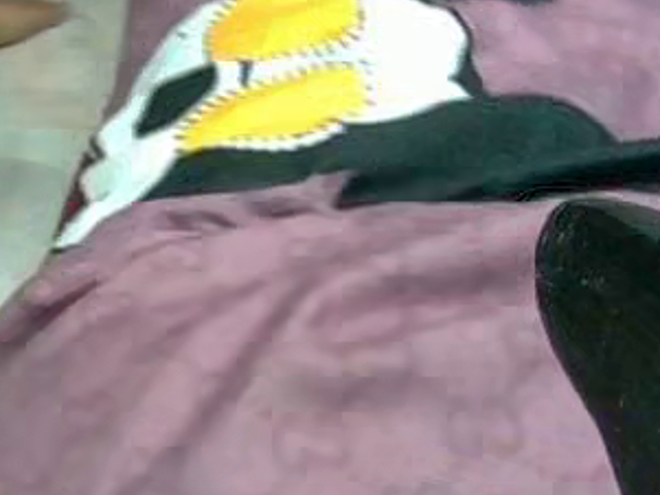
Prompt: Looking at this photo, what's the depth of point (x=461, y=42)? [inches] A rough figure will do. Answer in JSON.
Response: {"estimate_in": 13}

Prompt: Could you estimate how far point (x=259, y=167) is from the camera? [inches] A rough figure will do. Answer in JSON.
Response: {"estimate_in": 11}

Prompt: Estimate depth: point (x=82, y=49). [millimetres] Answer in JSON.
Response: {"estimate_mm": 1004}

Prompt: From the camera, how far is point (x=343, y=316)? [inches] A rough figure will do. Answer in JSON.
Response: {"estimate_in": 9}

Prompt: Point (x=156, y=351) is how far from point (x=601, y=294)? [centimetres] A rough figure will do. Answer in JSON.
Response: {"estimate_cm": 14}

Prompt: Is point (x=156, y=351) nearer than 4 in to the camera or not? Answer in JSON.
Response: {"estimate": false}

